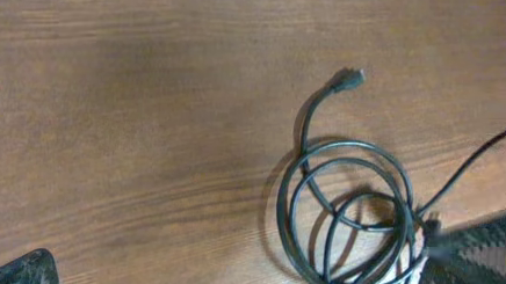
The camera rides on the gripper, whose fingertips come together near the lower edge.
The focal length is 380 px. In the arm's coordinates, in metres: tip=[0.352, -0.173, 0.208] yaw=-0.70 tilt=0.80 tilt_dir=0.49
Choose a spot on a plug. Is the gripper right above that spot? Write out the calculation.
Plug: at (349, 78)
Spot straight below the gripper: (143, 255)
Offset right in the image ≈ 0.202 m
Offset up in the image ≈ 0.184 m
Image right, in the arm's axes = (cos(yaw), sin(yaw)) = (cos(-0.70), sin(-0.70)) = (0.765, -0.644)
Image up, in the arm's axes = (-sin(yaw), cos(yaw)) = (0.644, 0.765)
Move = offset right × image right + offset up × image up = 0.202 × (0.765, -0.644) + 0.184 × (0.644, 0.765) = (0.273, 0.011) m
Target = tip + move = (0.352, -0.173) + (0.273, 0.011) = (0.625, -0.162) m
Length of the move = √(0.273² + 0.011²) = 0.273 m
Lined up (within 0.02 m)? 0.273 ≥ 0.02, so no
